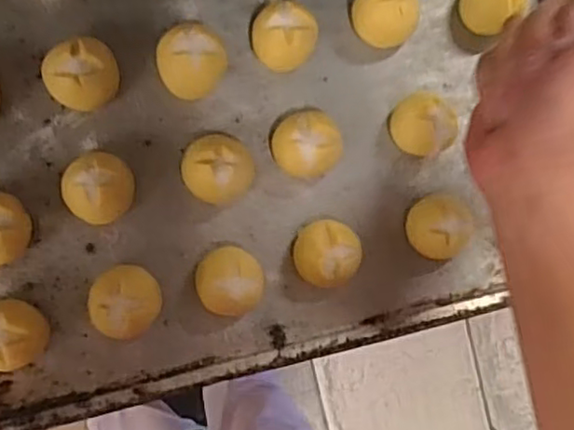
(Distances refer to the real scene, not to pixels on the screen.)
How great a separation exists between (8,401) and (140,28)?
0.239m

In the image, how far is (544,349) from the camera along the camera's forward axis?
30.8cm

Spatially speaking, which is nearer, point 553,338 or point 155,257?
point 553,338

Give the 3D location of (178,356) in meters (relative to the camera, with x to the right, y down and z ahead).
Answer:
(-0.067, 0.087, 0.393)

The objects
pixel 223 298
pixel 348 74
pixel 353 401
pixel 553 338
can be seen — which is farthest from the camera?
pixel 353 401

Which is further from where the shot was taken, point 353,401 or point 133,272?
point 353,401

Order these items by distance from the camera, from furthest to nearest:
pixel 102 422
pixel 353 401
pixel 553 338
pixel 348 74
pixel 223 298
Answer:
pixel 353 401 > pixel 102 422 > pixel 348 74 > pixel 223 298 > pixel 553 338

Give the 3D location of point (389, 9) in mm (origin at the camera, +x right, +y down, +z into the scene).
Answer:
(63, -127, 400)

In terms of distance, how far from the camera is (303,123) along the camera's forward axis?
1.283 feet

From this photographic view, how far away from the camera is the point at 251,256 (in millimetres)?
395

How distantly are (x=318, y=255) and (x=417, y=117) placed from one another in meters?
0.105

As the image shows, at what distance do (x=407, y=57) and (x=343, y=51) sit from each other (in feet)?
0.155

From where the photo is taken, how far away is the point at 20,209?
368mm

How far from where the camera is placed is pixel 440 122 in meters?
0.403

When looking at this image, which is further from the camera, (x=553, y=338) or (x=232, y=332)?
(x=232, y=332)

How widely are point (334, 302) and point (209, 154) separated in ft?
0.410

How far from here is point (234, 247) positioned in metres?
0.396

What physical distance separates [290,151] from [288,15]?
0.265 ft

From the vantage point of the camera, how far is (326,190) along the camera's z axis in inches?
16.58

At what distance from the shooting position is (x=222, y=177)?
0.378m

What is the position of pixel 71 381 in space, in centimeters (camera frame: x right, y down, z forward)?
(-12.9, 10.0, 38.0)

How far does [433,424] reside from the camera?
118.3 cm

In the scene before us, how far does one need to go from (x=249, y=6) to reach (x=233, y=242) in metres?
0.152
